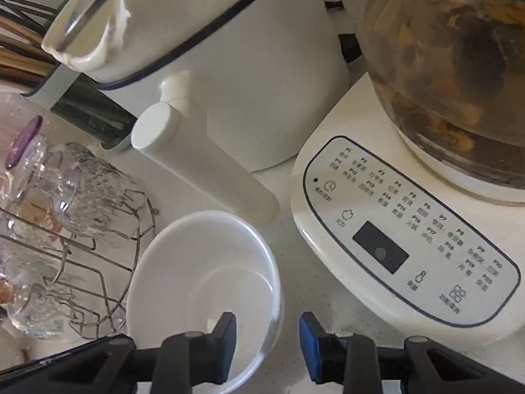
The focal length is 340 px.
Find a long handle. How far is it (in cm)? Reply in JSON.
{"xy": [163, 134], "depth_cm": 13.0}
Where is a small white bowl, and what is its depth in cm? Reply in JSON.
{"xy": [209, 265], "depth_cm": 23.9}
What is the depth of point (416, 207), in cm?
16.3
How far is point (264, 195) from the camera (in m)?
0.20
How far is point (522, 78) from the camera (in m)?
0.07
